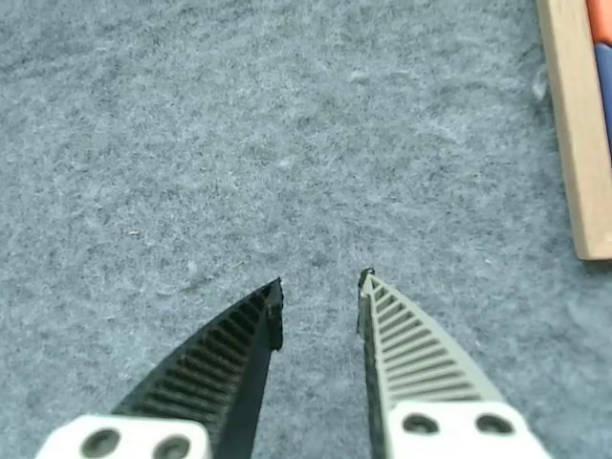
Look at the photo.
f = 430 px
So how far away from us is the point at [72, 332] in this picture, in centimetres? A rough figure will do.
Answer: 16cm
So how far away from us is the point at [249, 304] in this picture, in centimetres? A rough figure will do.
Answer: 12cm
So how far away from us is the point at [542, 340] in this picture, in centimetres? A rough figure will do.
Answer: 13cm
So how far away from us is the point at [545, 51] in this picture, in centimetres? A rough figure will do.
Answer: 13cm
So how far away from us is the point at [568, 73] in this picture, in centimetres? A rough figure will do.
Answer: 12cm
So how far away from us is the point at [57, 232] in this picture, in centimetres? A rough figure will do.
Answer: 17cm
